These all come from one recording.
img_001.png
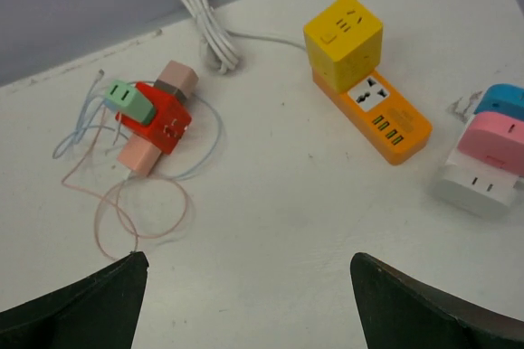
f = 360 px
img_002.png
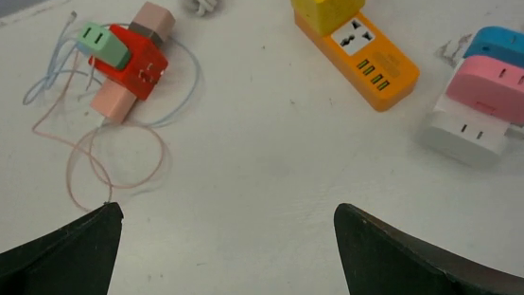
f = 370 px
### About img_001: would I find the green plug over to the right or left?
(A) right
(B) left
B

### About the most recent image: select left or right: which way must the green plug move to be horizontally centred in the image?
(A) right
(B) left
A

